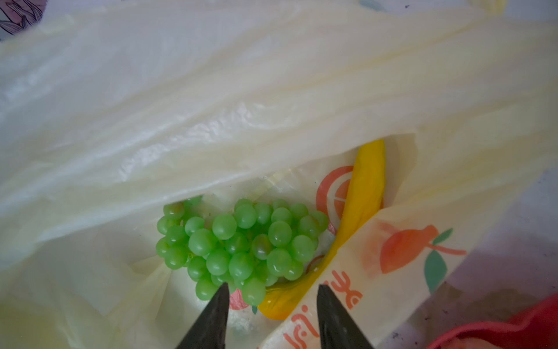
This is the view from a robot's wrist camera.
Say whether the arm needs to shift left or right to align with the yellow banana seen at column 365, row 193. Reply in plain English.
Relative to my fingers, the yellow banana seen at column 365, row 193 is on my right.
With 10 cm more along my pointing direction, would I still be short of the yellow banana seen at column 365, row 193? True or false?
false
In the picture from the camera on the wrist, what's the up/down difference between the yellow banana seen at column 365, row 193 and the gripper's direction line? Reply in plain English.
Measured in the wrist cam image, the yellow banana seen at column 365, row 193's vertical distance from the end effector's aim line is 0.7 cm up.
